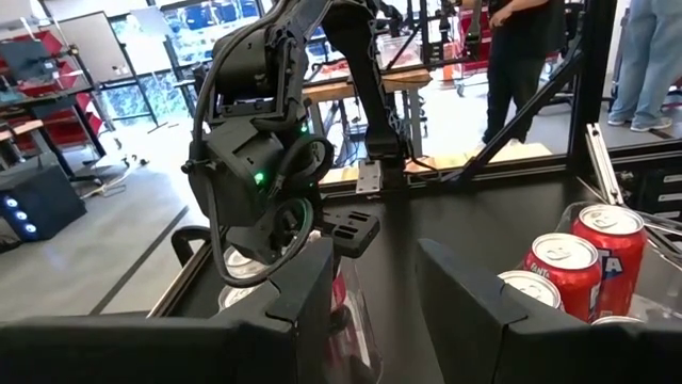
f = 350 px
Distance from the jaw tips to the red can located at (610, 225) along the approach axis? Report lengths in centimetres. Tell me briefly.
About 22.7 centimetres along the axis.
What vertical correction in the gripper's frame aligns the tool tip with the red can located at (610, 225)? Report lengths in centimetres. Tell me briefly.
Move 9.5 centimetres down.
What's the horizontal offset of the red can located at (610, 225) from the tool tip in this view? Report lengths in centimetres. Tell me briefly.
Something like 26.4 centimetres to the right.
